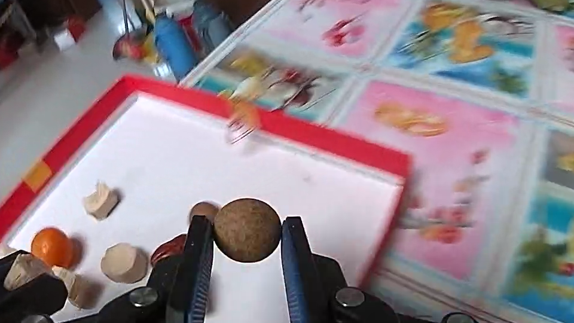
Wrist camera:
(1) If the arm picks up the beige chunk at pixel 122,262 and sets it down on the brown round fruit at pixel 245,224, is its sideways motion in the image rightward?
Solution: yes
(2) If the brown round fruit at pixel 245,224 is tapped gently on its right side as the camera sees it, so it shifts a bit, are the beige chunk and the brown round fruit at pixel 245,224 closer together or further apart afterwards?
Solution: closer together
